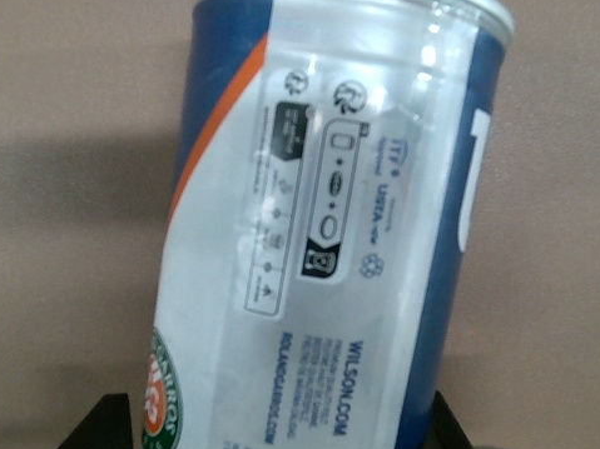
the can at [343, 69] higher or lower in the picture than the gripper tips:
higher
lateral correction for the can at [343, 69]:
right
